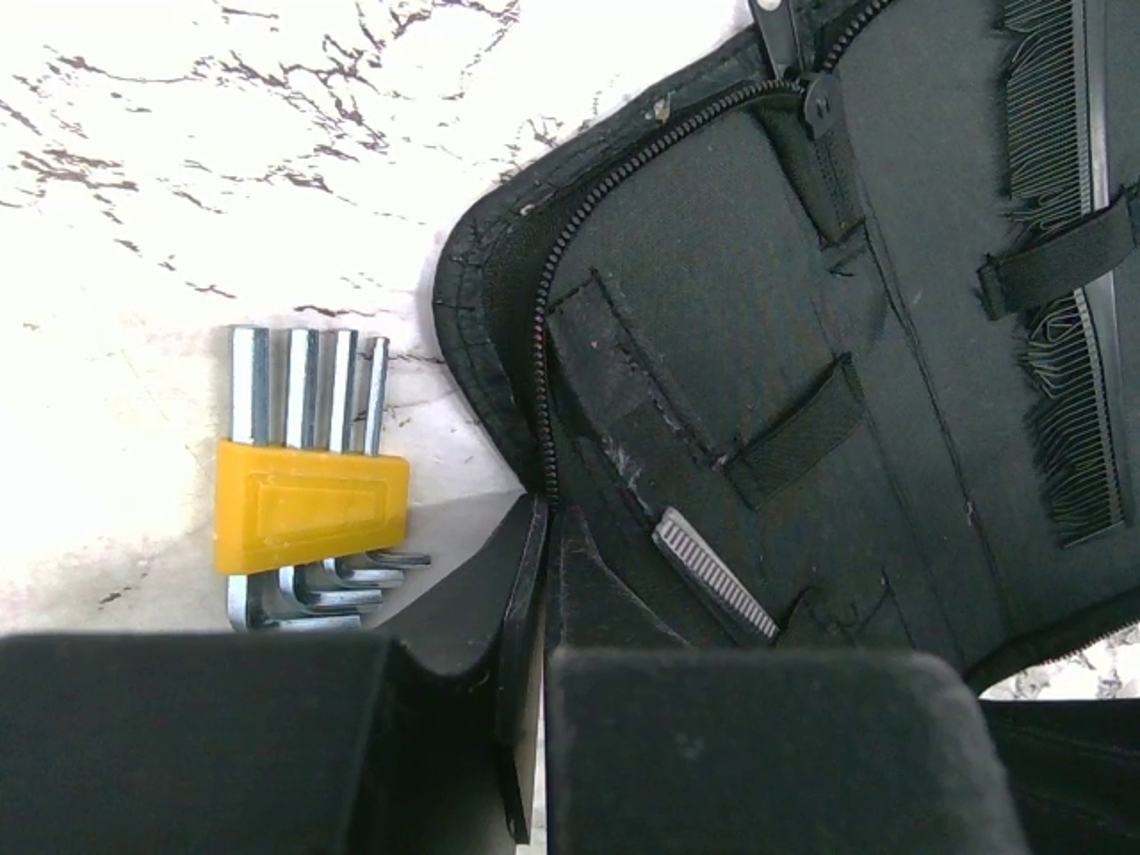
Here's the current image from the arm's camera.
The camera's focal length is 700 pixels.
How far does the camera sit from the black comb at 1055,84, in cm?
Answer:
Close to 16.1 cm.
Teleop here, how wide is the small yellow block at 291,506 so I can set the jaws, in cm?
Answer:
About 2.0 cm.
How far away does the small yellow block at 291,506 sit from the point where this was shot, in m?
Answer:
Maybe 0.122 m.
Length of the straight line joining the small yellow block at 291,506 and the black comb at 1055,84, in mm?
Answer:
About 191 mm, straight-line.
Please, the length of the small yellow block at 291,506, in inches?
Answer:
I make the small yellow block at 291,506 about 1.3 in.
